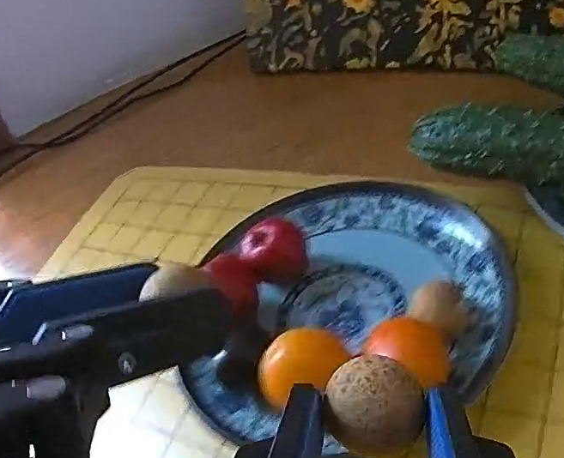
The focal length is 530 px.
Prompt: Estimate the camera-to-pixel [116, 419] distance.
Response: ~22.2 centimetres

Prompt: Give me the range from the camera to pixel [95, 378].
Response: ~9.8 centimetres

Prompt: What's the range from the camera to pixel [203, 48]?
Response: ~52.5 centimetres

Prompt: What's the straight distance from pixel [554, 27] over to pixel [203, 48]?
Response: ~34.5 centimetres

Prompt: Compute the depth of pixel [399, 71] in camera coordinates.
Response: ~39.0 centimetres

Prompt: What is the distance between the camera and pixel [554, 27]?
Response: ~31.5 centimetres

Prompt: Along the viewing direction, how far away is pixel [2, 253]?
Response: ~36.5 centimetres

